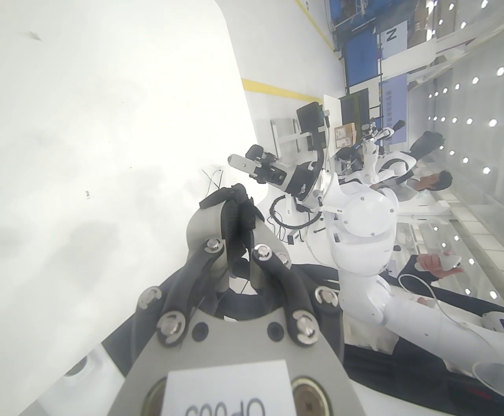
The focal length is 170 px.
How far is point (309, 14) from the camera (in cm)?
328.4
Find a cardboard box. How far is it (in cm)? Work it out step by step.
Position in the image: (345, 134)
Endpoints: (342, 126), (348, 146)
Apparent span = sqrt((348 - 342)^2 + (146 - 126)^2) = 21 px
True span: about 23.5 cm
Depth = focal length * true span / apparent span = 170 * 23.5 / 21 = 190.2 cm
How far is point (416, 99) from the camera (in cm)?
467.0
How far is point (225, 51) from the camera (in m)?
0.51
